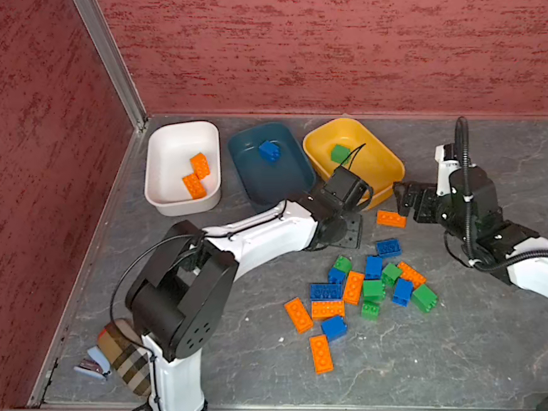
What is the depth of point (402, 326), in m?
0.885
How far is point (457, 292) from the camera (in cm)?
93.2
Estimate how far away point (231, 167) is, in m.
1.058
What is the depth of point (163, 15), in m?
1.032
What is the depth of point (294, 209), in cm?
66.1
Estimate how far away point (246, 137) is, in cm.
112.7
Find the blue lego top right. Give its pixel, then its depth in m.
(385, 248), 0.975 m
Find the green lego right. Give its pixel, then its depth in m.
(424, 295), 0.899 m
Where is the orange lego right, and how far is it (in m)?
(418, 280), 0.935 m
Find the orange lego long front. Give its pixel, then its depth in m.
(320, 351), 0.845 m
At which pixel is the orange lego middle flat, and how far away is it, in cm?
(321, 309), 88.7 cm
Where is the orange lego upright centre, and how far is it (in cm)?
(354, 278), 94.2 cm
